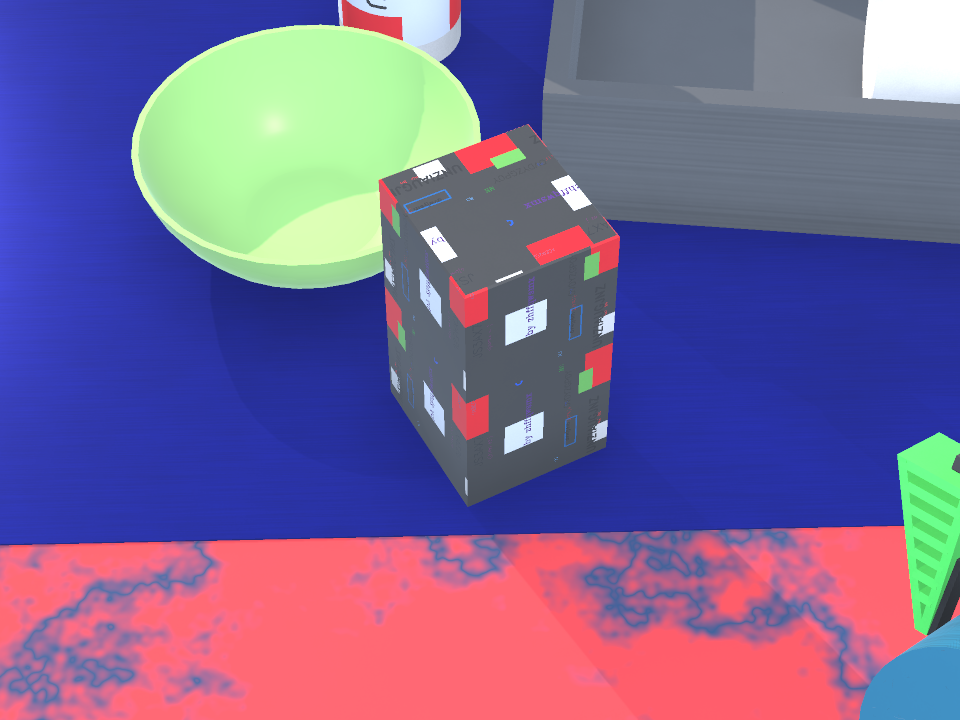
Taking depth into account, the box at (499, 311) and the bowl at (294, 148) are 0.244 metres apart.
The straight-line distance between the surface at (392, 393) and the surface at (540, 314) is 0.125 metres.
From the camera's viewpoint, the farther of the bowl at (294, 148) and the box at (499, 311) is the bowl.
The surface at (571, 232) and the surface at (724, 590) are 0.160 metres apart.
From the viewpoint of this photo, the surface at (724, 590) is 0.818 metres away.
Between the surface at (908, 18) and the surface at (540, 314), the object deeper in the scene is the surface at (908, 18).
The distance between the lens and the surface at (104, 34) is 1.038 metres.
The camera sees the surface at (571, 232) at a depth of 0.769 metres.
